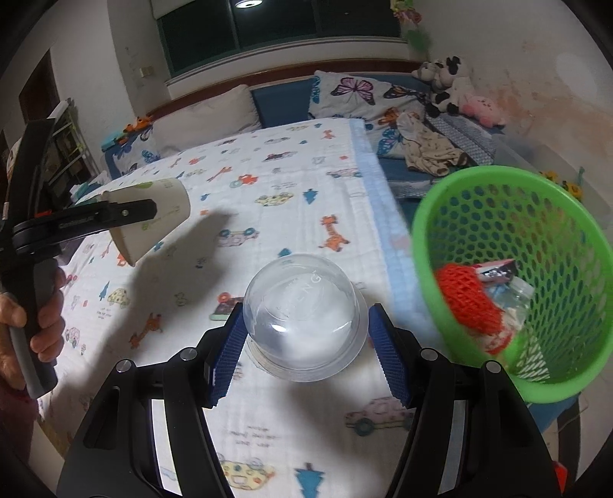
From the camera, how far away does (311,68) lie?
45.93 inches

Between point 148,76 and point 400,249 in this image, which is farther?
point 148,76

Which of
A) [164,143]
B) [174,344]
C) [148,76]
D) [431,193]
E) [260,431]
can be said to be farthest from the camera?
[148,76]

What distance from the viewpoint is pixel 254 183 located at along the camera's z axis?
1.092 ft

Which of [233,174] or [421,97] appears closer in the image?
[233,174]

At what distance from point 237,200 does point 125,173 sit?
4.730 feet

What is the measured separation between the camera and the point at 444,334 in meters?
0.135

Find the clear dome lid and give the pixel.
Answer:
[304,318]

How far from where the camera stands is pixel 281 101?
3.477 ft

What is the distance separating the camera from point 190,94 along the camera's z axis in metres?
1.230

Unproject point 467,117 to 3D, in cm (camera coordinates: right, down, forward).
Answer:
(73.4, -59.8, 78.4)

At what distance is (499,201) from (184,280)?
15.49 inches

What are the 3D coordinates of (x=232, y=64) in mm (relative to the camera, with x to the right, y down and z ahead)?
(-604, -1458, 1400)

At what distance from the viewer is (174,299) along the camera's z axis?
0.671 ft

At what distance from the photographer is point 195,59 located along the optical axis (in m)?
1.401

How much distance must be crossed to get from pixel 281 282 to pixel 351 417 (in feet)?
0.323

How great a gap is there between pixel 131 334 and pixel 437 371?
0.255 m

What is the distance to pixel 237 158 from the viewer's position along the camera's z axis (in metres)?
0.417
